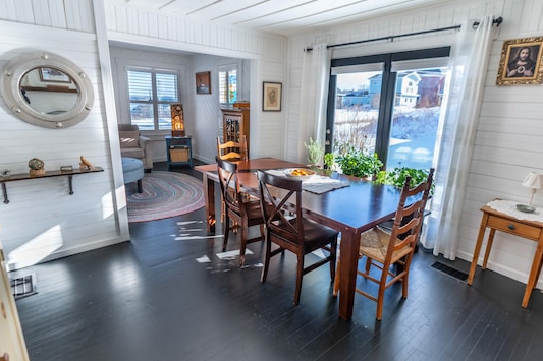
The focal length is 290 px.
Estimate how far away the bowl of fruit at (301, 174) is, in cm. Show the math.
Edges: (283, 172), (315, 174)
Real size ≈ 32.9 cm
Size in pixels = sqrt((315 - 283)^2 + (174 - 172)^2) = 32 px
Depth = focal length * real size / size in pixels = 290 * 32.9 / 32 = 298.2 cm
